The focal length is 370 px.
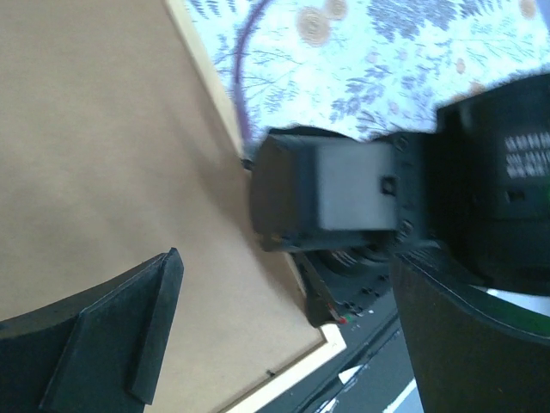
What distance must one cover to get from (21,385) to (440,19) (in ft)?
1.786

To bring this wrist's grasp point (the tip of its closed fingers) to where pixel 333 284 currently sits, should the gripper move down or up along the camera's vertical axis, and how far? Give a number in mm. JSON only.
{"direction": "down", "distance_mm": 34}

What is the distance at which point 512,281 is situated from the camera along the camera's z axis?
141 millimetres

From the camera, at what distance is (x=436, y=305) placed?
0.101m

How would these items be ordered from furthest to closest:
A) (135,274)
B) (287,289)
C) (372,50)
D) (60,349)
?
(372,50) > (287,289) > (135,274) > (60,349)

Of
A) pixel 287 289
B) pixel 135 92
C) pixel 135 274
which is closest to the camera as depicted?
pixel 135 274

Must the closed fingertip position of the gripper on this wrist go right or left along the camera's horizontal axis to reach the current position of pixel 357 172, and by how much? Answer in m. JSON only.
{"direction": "right", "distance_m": 0.030}

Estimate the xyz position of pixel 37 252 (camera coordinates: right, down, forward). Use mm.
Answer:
(-184, 36, 291)

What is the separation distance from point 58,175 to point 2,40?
4.33 inches

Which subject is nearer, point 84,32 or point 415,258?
point 415,258

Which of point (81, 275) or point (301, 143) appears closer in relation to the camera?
point (301, 143)

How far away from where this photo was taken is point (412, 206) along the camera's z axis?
0.159 meters

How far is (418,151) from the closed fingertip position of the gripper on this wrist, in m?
0.076

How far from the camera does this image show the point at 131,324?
10.4cm

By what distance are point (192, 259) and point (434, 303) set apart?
0.257m

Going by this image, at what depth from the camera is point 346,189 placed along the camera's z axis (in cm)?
14.7

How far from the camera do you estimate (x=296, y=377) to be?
1.155ft

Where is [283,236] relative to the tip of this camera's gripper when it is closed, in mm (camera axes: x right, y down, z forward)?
(-1, -8, 7)

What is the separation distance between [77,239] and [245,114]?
185 mm

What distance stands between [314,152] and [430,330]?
2.94 inches

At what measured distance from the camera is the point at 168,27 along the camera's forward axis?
33.9 cm

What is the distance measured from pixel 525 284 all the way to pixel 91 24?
14.06 inches

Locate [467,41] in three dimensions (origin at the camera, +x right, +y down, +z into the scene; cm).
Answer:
(25.6, -21.8, 47.7)

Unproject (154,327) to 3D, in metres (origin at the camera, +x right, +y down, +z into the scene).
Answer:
(-0.039, 0.039, 0.121)

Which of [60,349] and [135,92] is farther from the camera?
[135,92]

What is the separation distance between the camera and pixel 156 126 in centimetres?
33.2

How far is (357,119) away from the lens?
0.409 meters
